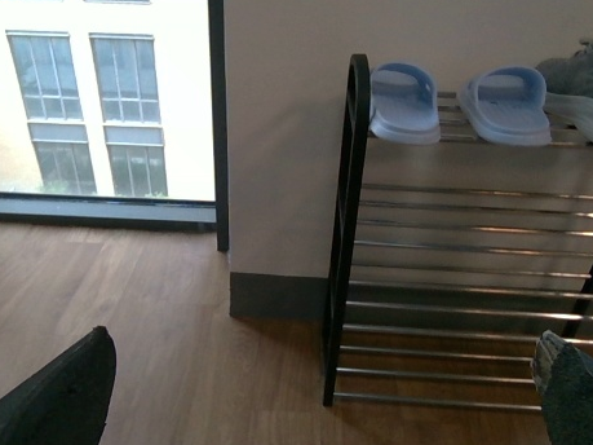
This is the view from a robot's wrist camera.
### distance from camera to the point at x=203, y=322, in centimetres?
about 101.7 centimetres

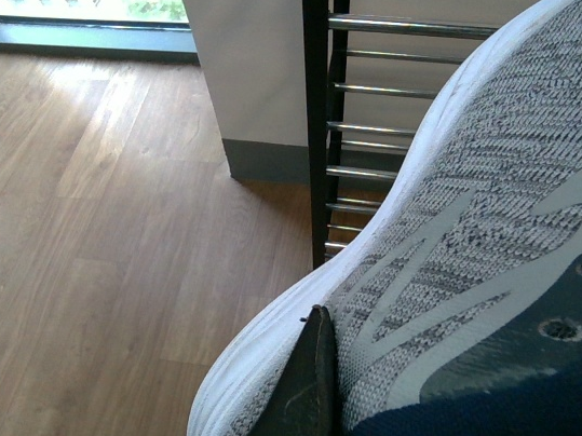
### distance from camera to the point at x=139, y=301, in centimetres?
about 69.9 centimetres

